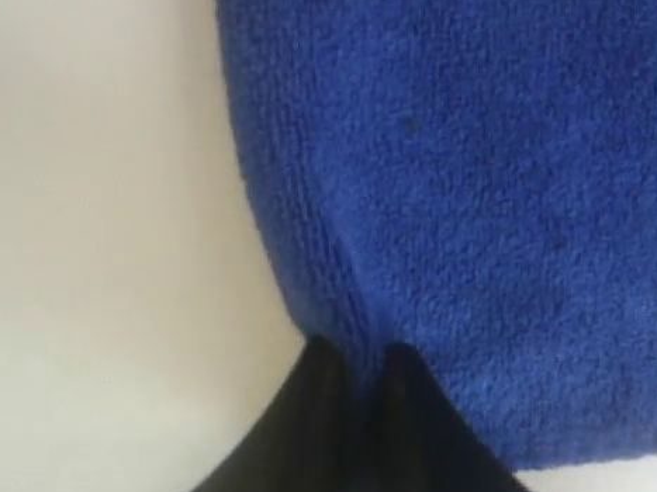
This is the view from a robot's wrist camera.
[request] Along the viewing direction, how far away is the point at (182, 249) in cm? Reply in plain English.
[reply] I'd say 12.4 centimetres.
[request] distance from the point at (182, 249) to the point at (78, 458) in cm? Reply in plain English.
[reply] Roughly 4.2 centimetres in a straight line.
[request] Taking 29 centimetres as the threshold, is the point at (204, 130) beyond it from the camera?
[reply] no
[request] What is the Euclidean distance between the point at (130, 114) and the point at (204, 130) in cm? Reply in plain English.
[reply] approx 1.3 centimetres
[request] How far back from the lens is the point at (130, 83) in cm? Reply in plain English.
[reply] I'd say 11.8 centimetres.
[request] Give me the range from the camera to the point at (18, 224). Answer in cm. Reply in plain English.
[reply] I'd say 12.0 centimetres.
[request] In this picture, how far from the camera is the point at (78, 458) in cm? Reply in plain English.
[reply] Roughly 12.9 centimetres from the viewpoint.
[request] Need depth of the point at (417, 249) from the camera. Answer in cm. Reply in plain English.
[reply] 12.2 centimetres or so.
